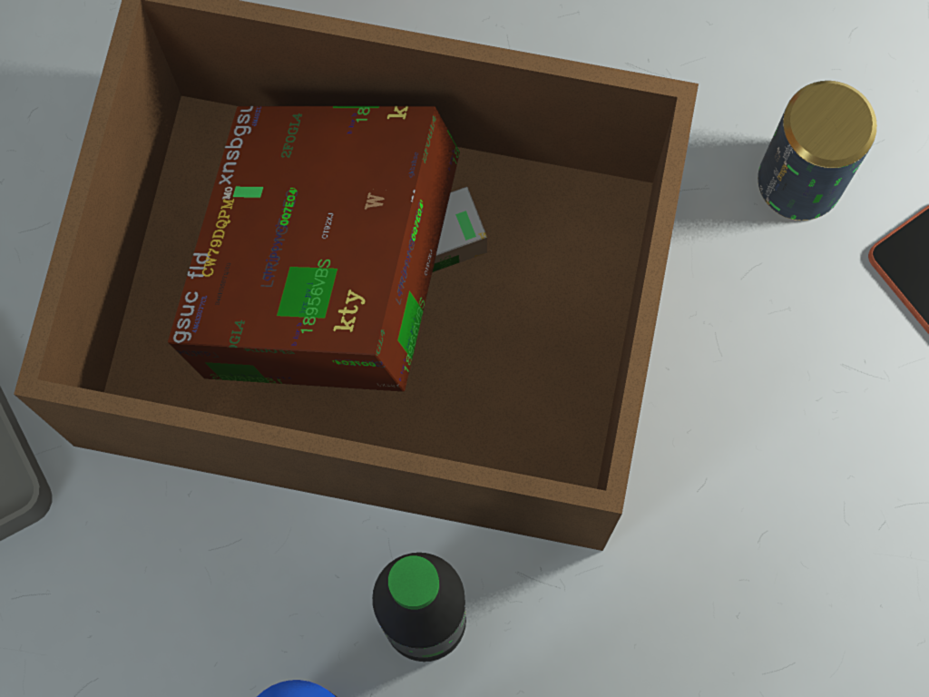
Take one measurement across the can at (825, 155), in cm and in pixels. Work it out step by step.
True size ~ 6.3 cm
Opposite edges: (775, 130), (856, 170)
Size in the image = sqrt((856 - 775)**2 + (170 - 130)**2) = 90 px
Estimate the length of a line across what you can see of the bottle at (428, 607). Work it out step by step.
True size ~ 5.9 cm
Opposite edges: (373, 607), (464, 607)
Size in the image = 464 - 373 = 91 px
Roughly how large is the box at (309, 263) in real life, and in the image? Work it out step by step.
True size ~ 20.5 cm
Opposite edges: (282, 383), (346, 106)
Size in the image = sqrt((346 - 282)**2 + (383 - 106)**2) = 284 px
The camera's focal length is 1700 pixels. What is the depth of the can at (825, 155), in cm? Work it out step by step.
Distance from the camera = focal length * true size / size in the image = 1700 * 6.3 / 90 = 119.0 cm
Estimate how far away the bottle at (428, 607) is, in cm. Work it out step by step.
Distance from the camera = focal length * true size / size in the image = 1700 * 5.9 / 91 = 110.2 cm
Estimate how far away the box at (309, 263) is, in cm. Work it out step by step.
Distance from the camera = focal length * true size / size in the image = 1700 * 20.5 / 284 = 122.7 cm
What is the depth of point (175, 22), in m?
1.197
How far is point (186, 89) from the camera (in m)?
1.318
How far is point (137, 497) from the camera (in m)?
1.255
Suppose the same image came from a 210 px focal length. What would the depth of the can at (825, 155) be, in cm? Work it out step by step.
Distance from the camera = focal length * true size / size in the image = 210 * 6.3 / 90 = 14.7 cm
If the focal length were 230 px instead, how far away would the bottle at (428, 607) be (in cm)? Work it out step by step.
Distance from the camera = focal length * true size / size in the image = 230 * 5.9 / 91 = 14.9 cm
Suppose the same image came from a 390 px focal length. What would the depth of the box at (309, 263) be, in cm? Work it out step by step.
Distance from the camera = focal length * true size / size in the image = 390 * 20.5 / 284 = 28.2 cm
